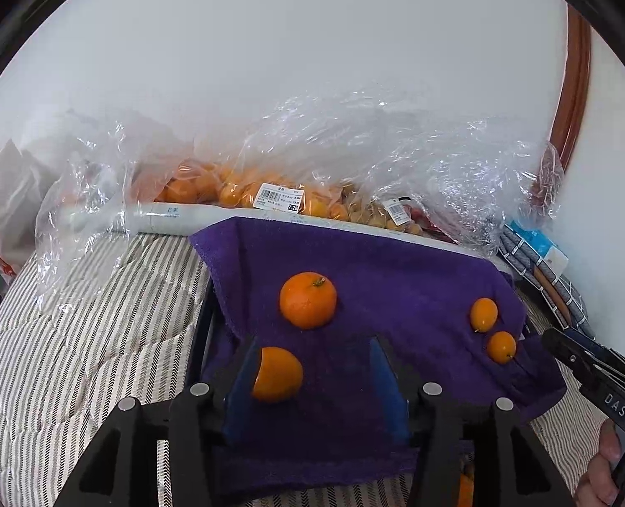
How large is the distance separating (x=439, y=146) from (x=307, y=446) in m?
0.395

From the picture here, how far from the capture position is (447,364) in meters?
0.182

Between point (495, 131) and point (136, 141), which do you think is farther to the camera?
point (495, 131)

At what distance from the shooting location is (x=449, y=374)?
0.571ft

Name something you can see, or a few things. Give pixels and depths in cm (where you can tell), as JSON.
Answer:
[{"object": "striped bedding", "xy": [90, 339]}, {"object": "purple towel", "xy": [403, 276], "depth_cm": 26.1}]

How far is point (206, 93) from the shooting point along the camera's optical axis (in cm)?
29.6

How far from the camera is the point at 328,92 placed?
0.323m

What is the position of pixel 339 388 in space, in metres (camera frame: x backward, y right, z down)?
(-0.153, 0.018, 0.089)

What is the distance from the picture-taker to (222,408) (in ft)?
0.216

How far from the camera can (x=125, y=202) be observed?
0.214m

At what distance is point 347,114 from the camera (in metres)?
0.333

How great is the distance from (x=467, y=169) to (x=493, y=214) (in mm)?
74

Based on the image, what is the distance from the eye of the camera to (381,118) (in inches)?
13.40

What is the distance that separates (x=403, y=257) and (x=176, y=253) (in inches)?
9.32

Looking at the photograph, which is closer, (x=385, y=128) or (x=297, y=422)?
(x=297, y=422)

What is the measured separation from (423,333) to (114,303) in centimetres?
27.0

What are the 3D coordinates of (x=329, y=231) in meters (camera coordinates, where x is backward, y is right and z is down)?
(-0.250, 0.017, -0.021)

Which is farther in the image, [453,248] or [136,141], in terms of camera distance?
[453,248]
